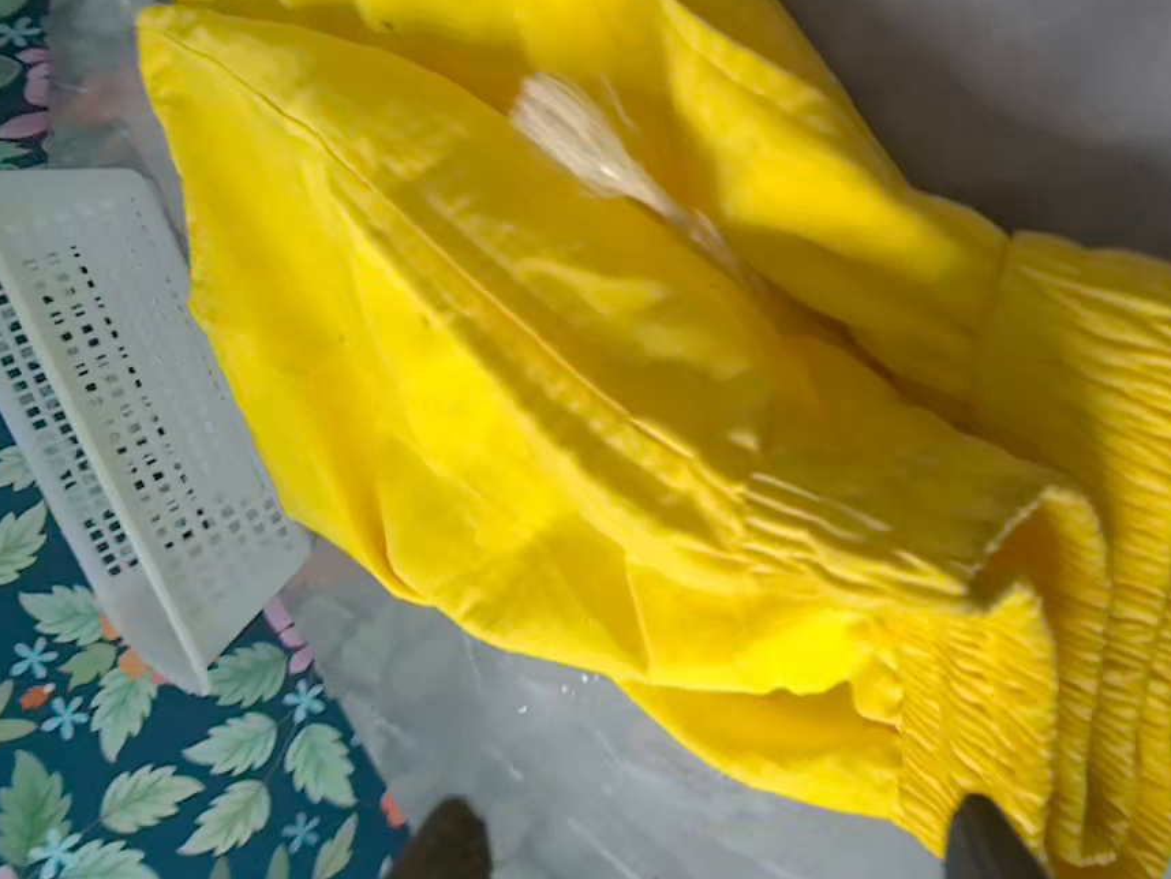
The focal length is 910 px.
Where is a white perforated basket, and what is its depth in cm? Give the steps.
Pixel: (48, 246)
Edges: (13, 172), (230, 640)
Span in the image = sqrt((230 - 13)**2 + (640 - 172)**2) = 516 px
Actual span ~ 29.7 cm
Depth = focal length * actual span / span in the image = 910 * 29.7 / 516 = 52.4 cm
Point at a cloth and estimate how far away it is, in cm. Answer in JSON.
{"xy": [775, 444], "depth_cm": 20.0}
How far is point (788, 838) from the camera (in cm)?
38.4
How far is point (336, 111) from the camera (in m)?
0.30
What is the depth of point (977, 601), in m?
0.17
